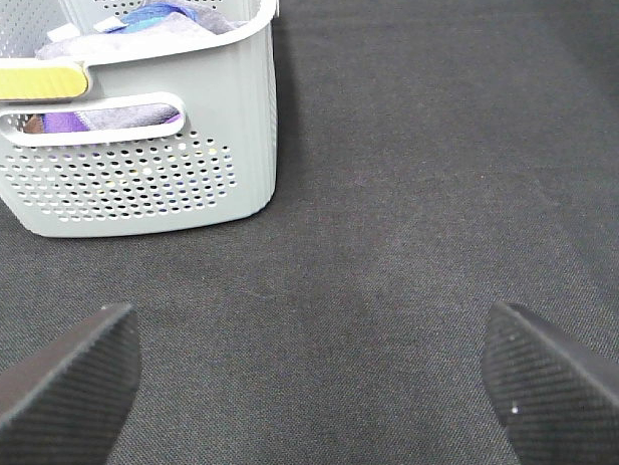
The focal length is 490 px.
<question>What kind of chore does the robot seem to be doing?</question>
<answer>Handling laundry</answer>
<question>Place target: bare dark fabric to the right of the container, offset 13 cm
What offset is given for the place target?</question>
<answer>13 cm</answer>
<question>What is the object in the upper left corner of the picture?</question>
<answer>A laundry basket holding fabric items</answer>
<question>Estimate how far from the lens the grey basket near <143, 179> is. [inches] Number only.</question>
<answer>14.5</answer>
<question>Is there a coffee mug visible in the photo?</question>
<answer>No</answer>
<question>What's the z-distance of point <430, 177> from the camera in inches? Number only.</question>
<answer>18.3</answer>
